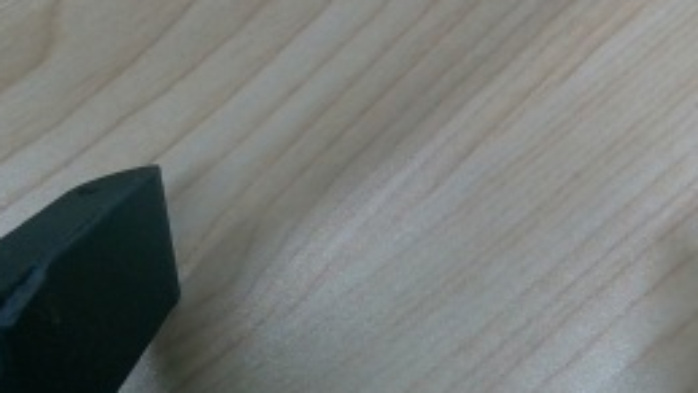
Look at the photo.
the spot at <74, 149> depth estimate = 10.4 centimeters
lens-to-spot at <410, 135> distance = 9.8 centimeters
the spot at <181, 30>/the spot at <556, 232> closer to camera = the spot at <556, 232>
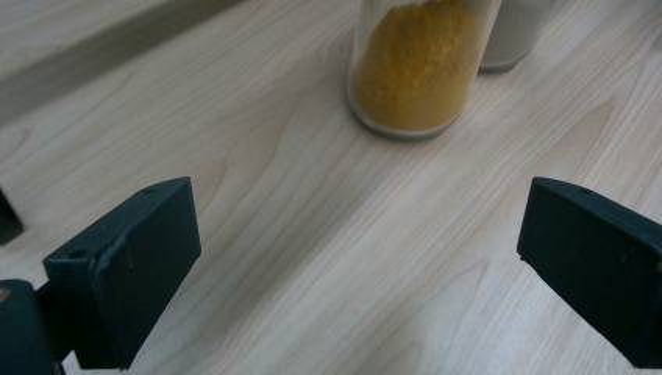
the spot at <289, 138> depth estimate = 17.3 centimeters
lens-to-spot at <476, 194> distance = 15.5 centimeters
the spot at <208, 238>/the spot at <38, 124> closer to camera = the spot at <208, 238>
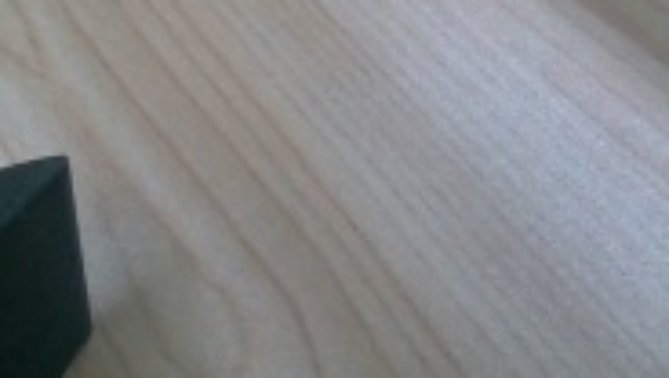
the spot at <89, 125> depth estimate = 10.4 centimeters
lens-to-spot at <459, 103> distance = 10.3 centimeters
